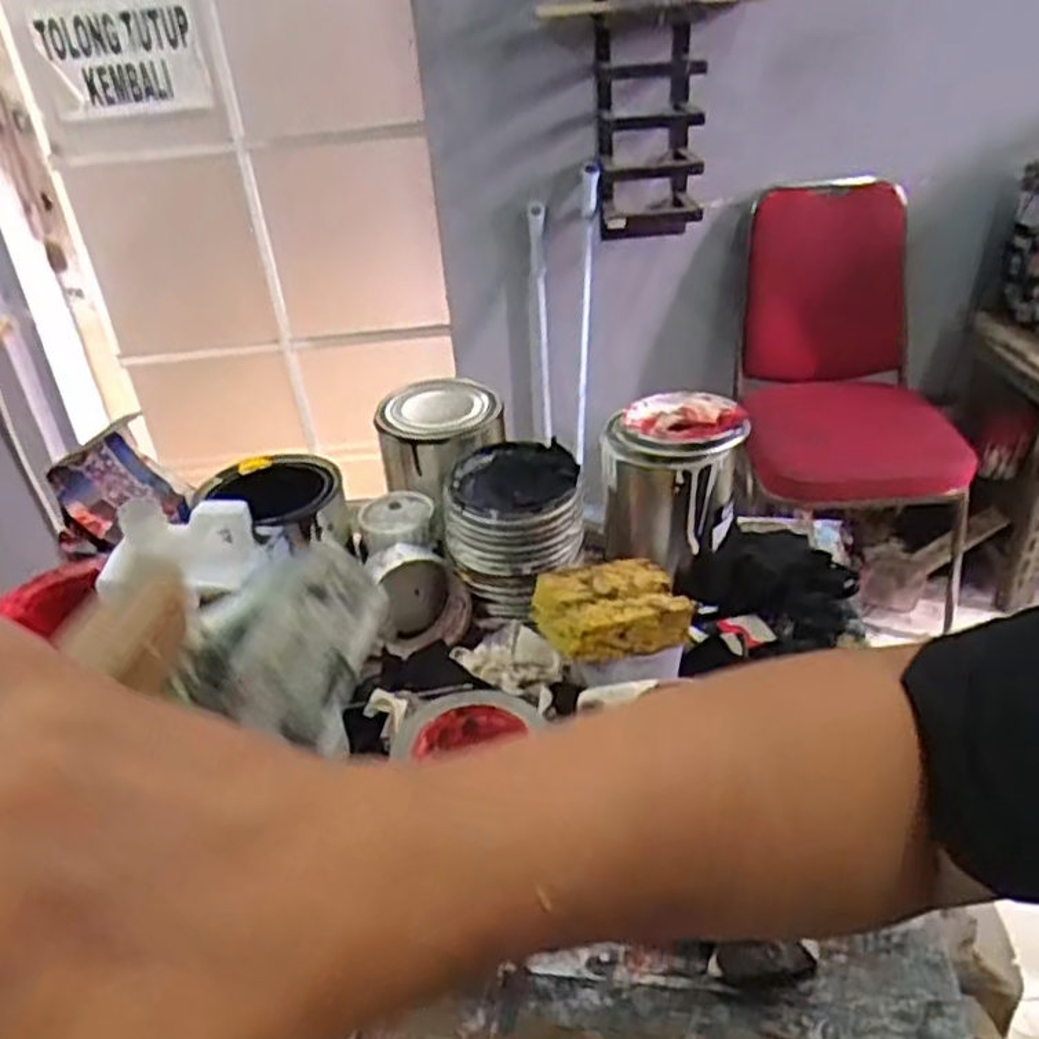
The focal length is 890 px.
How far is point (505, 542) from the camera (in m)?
0.635
